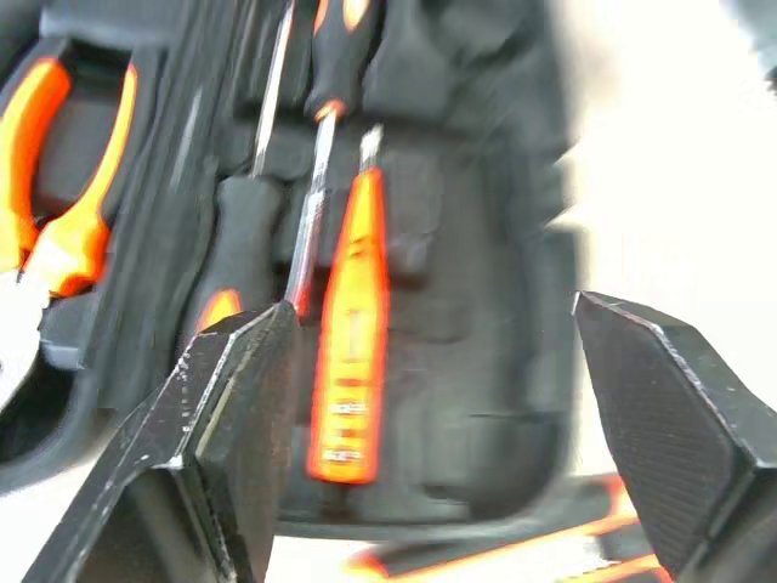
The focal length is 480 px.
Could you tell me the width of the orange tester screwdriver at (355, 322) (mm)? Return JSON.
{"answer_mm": 22}

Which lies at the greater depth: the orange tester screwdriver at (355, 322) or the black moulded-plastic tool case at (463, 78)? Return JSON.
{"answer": "black moulded-plastic tool case"}

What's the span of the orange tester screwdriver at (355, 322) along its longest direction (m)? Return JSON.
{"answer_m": 0.124}

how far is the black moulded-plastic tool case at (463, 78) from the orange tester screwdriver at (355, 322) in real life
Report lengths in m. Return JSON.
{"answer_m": 0.113}

